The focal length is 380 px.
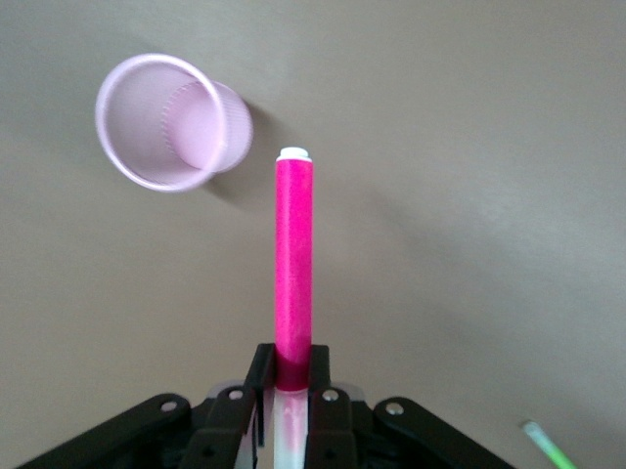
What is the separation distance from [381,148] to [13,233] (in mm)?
380

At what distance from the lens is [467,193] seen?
13.93 inches

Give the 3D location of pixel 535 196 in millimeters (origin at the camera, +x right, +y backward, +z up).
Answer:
(205, -351, 39)

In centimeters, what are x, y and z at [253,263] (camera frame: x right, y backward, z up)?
(-6.3, -38.2, -2.5)

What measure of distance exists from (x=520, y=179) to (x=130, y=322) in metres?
0.420

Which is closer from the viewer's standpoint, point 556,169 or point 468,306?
point 556,169

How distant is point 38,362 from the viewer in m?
0.426

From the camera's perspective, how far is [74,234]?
382mm

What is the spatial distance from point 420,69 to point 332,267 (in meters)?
0.197

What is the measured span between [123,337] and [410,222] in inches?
12.95

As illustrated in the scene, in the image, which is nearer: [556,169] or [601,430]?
[556,169]

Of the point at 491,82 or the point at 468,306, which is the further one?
the point at 468,306

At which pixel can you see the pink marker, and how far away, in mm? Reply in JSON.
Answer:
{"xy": [294, 258], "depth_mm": 147}

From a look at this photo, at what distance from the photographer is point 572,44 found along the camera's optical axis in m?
0.315

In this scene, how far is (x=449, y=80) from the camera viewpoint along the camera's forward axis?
1.075ft

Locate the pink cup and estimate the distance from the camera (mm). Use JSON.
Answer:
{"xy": [171, 121], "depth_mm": 344}

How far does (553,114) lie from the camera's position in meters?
0.331

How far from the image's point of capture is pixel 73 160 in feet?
1.188

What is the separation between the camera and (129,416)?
0.344ft
